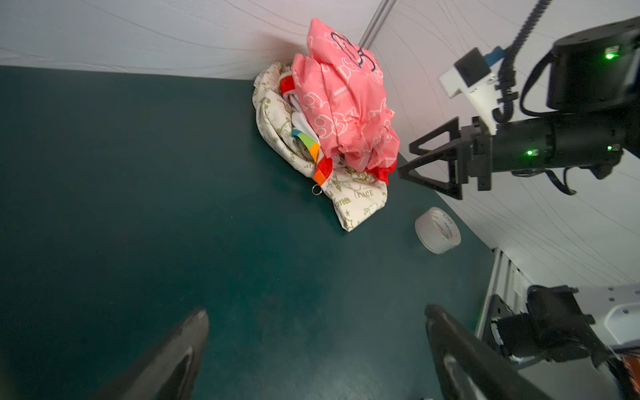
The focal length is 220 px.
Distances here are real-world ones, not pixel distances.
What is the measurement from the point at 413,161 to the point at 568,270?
65.8 centimetres

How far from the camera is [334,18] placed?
0.598m

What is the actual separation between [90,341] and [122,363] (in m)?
0.034

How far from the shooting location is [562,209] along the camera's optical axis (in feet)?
1.833

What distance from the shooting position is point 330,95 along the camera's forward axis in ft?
1.423

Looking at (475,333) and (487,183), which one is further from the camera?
(475,333)

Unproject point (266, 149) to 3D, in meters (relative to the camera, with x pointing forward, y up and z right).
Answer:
(0.446, 0.084, -0.101)

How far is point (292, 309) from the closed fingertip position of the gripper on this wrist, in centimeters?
22.8

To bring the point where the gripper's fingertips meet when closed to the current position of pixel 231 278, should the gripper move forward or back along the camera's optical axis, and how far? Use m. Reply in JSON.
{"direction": "forward", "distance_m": 0.192}

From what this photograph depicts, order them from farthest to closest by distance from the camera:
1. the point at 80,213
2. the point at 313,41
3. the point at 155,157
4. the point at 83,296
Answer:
the point at 313,41
the point at 155,157
the point at 80,213
the point at 83,296

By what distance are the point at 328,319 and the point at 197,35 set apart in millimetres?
515

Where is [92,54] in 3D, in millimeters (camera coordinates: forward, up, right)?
(345, 203, -348)

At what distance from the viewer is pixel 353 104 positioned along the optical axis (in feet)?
1.491

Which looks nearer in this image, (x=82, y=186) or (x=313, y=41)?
(x=82, y=186)

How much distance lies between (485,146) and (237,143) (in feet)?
1.241

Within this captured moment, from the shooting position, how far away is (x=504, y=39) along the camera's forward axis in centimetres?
54.4

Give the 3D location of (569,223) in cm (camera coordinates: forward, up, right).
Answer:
(56.2, -6.6, 63.5)

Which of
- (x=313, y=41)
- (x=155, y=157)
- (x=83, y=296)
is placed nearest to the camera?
(x=83, y=296)

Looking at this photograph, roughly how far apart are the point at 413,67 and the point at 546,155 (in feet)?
1.801

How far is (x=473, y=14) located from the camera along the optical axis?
1.859ft

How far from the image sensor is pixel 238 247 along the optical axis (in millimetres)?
311

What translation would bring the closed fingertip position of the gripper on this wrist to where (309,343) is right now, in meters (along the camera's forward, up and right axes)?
(0.192, -0.127, -0.009)

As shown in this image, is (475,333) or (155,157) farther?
(475,333)

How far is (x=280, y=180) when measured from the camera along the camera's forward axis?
41.9cm

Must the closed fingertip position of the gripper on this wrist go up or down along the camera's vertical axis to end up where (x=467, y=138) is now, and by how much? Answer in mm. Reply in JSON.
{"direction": "up", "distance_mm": 112}

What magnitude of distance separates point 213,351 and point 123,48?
1.471ft

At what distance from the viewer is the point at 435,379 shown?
0.343 m
